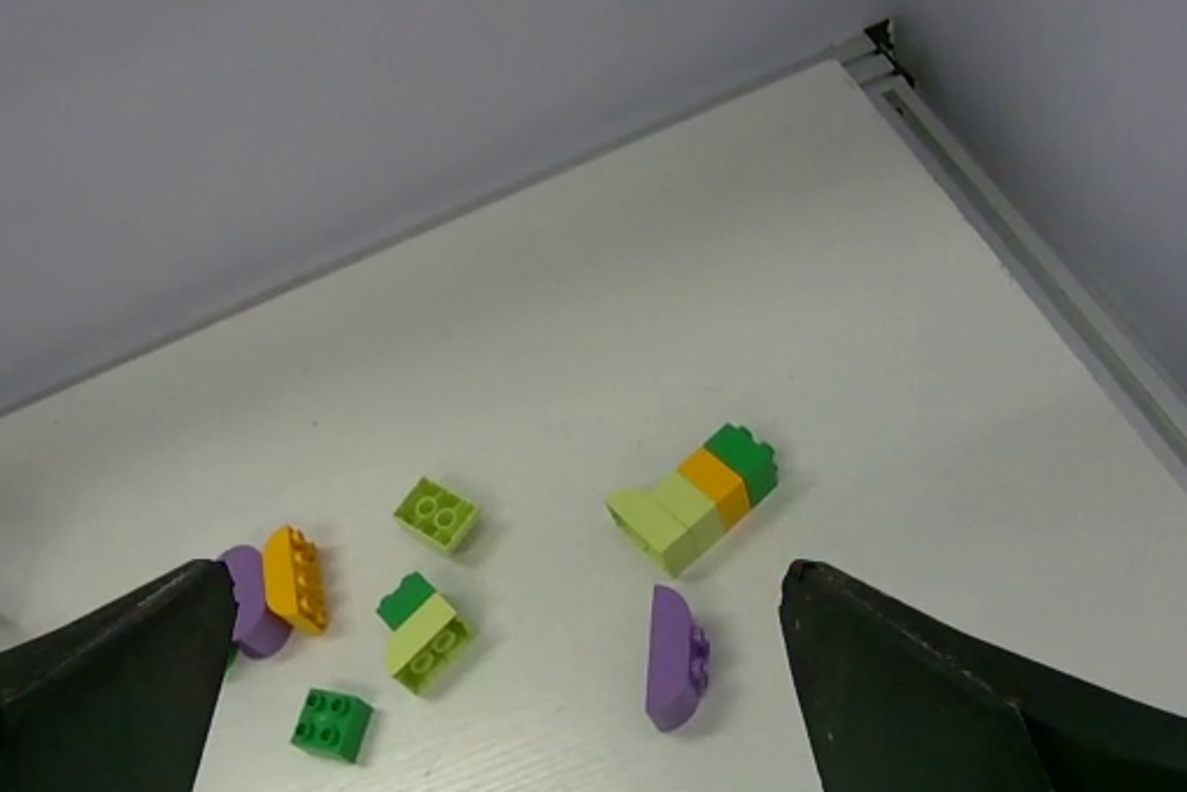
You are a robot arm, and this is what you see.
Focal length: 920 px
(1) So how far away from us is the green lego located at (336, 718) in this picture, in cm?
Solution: around 48.2 centimetres
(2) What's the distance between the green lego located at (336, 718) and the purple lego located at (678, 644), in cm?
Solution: around 18.6 centimetres
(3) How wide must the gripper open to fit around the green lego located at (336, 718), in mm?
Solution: around 36 millimetres
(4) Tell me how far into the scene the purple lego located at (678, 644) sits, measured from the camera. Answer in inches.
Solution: around 16.7 inches
